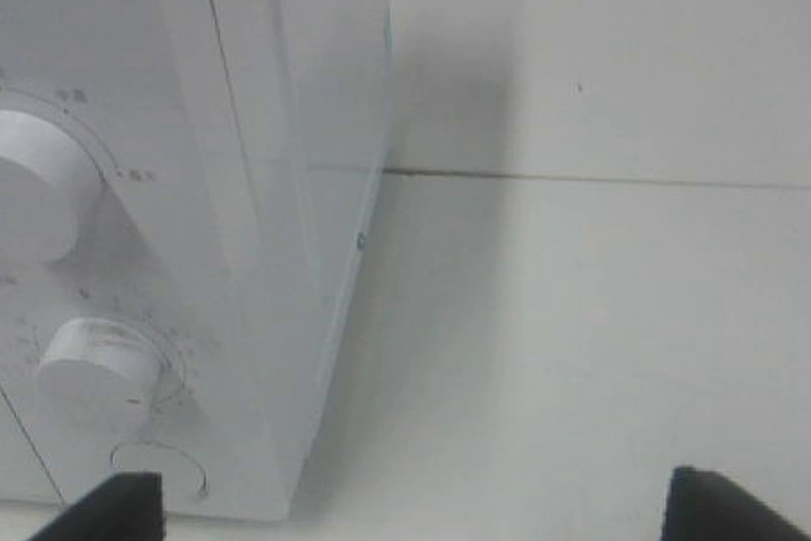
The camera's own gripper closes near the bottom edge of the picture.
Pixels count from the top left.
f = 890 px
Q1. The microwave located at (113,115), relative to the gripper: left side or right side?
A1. Left.

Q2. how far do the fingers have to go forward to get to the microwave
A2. 12.8 centimetres.

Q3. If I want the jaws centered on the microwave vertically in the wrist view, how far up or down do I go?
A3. Up by 3.6 centimetres.

